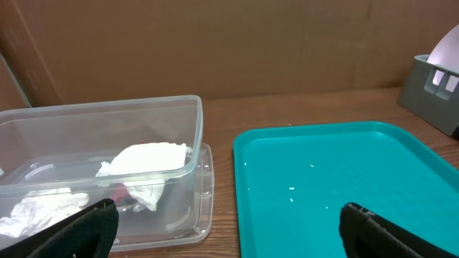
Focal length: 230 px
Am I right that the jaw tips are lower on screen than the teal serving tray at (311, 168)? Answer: Yes.
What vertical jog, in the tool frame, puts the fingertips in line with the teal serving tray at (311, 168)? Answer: It's 5.4 inches down.
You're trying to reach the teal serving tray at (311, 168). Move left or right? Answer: Right, I think.
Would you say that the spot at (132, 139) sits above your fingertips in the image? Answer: Yes.
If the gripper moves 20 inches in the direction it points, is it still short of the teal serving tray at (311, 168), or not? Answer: no
